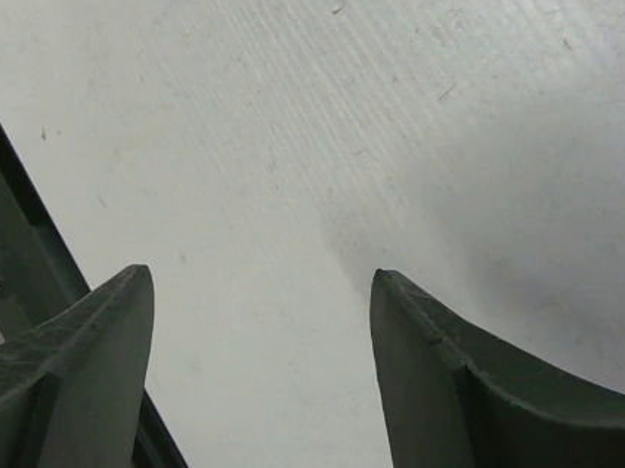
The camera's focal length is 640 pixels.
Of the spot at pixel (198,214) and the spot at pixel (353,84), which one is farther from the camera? spot at pixel (198,214)
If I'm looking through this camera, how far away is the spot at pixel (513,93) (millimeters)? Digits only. 152
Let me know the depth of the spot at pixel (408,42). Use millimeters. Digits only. 164
